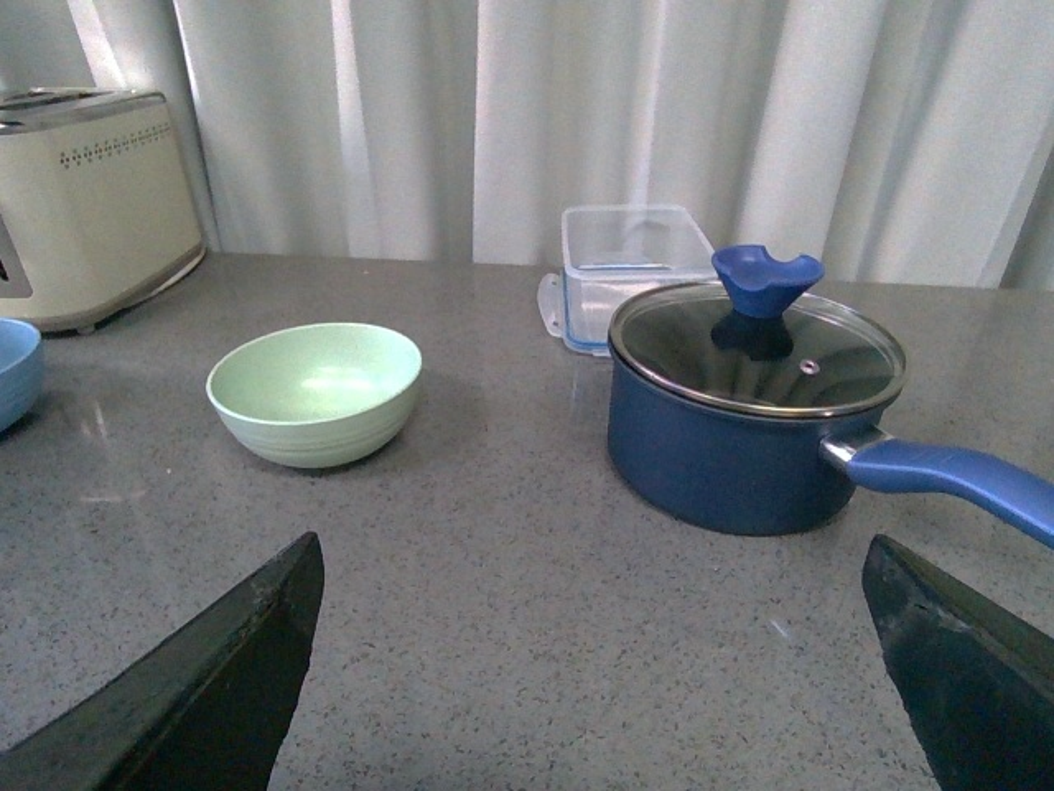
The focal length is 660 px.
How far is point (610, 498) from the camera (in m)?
0.41
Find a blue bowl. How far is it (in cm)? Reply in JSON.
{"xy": [20, 338], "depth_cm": 47.3}
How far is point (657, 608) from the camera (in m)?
0.33
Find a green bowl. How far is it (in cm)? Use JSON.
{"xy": [317, 396], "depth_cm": 48.3}
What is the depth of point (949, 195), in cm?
68.9
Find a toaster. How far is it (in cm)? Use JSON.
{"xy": [101, 229], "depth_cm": 59.4}
